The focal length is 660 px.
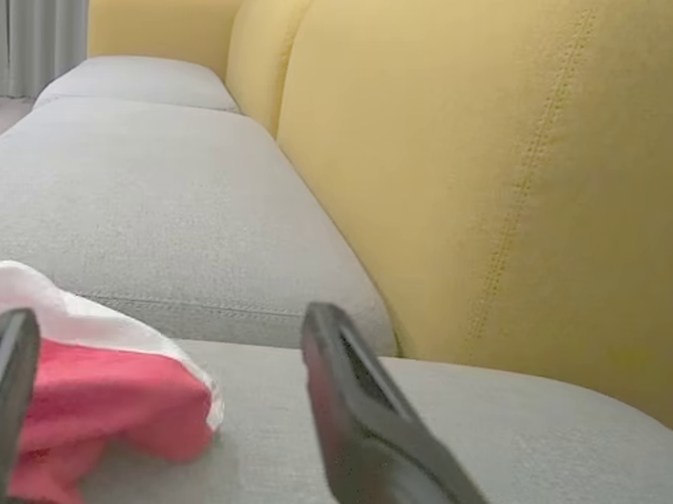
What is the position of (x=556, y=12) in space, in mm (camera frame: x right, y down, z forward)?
(171, -193, 593)

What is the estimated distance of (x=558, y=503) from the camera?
1.202 feet

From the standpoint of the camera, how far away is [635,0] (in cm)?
57.1

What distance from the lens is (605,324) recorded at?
2.079ft

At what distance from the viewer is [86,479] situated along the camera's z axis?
279 mm

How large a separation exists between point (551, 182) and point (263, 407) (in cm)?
33.1

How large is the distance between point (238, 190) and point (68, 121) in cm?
47.1

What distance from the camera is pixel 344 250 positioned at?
79.0 centimetres

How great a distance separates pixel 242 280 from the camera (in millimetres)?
645

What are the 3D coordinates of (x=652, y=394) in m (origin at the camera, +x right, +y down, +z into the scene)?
(0.277, 0.130, 0.672)

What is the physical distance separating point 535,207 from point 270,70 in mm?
1228

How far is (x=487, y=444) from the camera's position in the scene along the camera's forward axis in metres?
0.41

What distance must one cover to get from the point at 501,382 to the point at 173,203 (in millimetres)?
417

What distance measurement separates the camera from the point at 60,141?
97.5cm

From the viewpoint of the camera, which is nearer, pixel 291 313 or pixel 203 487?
pixel 203 487

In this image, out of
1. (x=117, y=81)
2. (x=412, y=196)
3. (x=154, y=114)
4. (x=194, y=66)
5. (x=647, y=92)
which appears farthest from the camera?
(x=194, y=66)

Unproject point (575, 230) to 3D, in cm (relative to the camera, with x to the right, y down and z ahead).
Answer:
(18.8, -1.7, 60.2)

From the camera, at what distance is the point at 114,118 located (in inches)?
48.14

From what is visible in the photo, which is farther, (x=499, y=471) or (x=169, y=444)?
(x=499, y=471)

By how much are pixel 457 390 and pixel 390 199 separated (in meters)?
0.36

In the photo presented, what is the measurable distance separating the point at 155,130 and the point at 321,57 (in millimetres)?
344

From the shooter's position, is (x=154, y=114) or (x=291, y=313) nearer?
(x=291, y=313)

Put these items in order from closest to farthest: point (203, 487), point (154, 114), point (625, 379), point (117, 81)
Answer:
point (203, 487) → point (625, 379) → point (154, 114) → point (117, 81)
